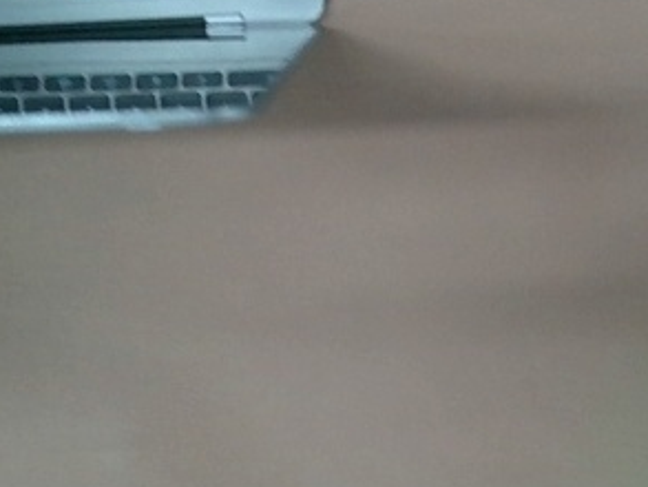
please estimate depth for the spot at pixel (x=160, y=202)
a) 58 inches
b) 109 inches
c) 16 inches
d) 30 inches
c)

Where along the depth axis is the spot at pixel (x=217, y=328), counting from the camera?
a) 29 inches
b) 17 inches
b)

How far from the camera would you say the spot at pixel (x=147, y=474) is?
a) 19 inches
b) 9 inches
a)

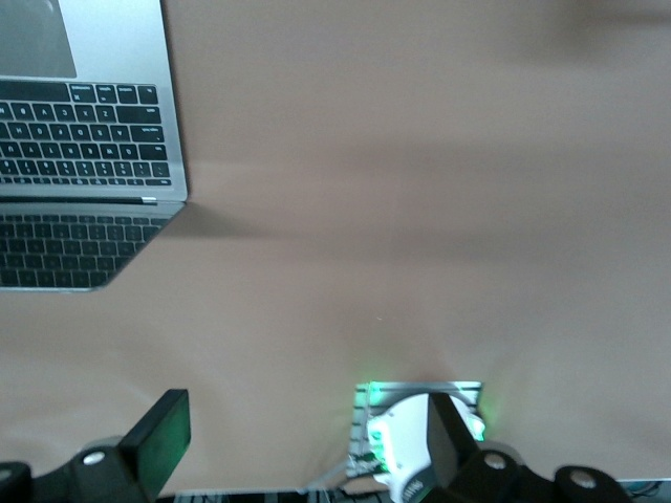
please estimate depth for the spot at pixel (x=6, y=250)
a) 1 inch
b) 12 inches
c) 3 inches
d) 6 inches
b)

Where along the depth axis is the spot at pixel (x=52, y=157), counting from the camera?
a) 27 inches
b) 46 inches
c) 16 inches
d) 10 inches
c)

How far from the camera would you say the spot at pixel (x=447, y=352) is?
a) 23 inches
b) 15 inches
a)

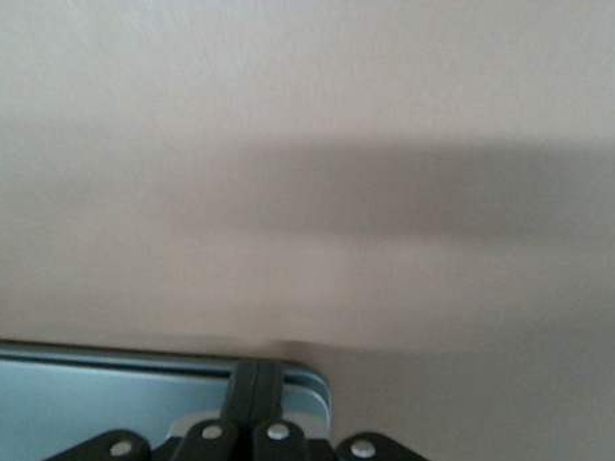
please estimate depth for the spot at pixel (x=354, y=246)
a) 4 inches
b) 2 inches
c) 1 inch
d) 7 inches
d)

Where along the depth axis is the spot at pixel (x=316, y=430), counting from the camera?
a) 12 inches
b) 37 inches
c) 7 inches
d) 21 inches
c)

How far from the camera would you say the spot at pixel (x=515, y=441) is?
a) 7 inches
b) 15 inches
a)

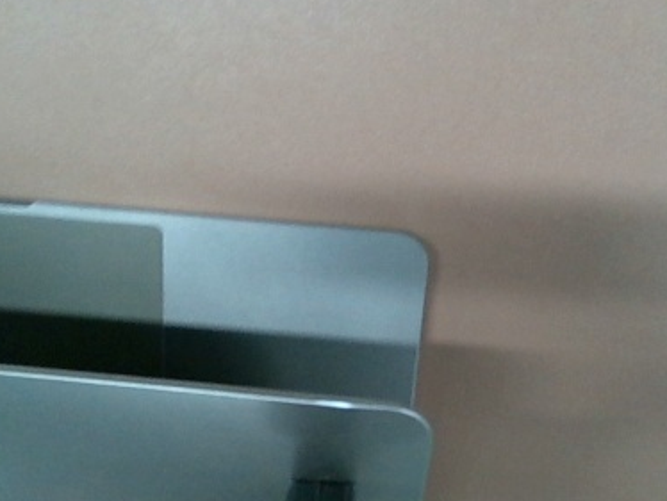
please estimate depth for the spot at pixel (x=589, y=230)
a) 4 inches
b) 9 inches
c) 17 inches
b)

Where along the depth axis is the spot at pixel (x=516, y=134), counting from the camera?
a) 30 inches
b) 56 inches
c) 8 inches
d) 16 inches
c)

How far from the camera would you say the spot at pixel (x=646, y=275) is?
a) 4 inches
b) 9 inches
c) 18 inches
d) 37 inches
b)

